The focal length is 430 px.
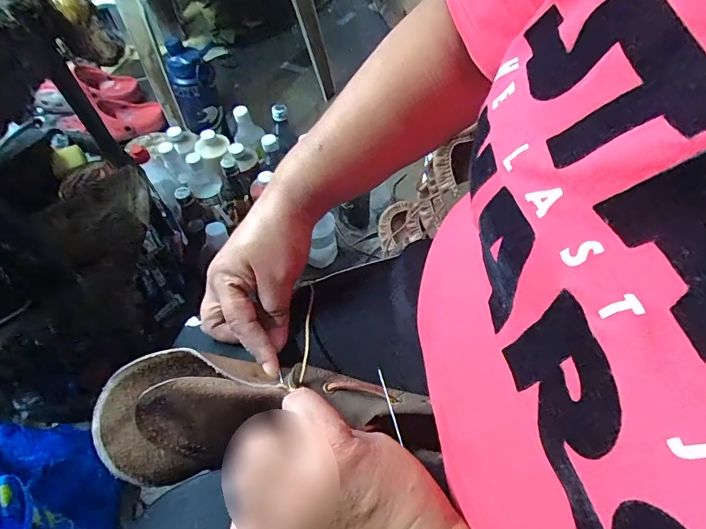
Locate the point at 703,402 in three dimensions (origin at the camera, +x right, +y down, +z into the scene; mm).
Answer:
(91, 36, 112)

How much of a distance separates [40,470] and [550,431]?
0.632m

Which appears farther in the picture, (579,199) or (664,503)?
(579,199)

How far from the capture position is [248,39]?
4.516ft

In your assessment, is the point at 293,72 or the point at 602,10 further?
the point at 293,72

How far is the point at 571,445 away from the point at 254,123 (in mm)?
931

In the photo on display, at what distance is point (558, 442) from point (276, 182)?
244mm

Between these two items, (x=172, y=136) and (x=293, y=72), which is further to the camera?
(x=293, y=72)

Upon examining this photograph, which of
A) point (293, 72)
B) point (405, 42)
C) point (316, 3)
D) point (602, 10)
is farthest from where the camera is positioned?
point (316, 3)

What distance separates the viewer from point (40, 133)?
0.669 m

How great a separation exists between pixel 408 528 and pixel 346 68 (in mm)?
1389

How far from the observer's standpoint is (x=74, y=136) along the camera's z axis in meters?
0.698

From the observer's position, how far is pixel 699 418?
112 mm

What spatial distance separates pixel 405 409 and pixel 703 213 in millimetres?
219

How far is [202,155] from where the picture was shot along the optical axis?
880 mm

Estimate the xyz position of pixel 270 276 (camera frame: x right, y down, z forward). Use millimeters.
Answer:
(-59, 9, 306)

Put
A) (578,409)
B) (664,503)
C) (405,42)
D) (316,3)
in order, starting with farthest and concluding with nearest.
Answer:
1. (316,3)
2. (405,42)
3. (578,409)
4. (664,503)

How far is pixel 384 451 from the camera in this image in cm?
22.5

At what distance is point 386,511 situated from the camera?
0.673 feet

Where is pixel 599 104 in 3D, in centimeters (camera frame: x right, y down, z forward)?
(8.8, -5.7, 15.5)

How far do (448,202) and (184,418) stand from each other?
398 mm

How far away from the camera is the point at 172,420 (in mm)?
282

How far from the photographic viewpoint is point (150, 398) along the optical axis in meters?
0.269
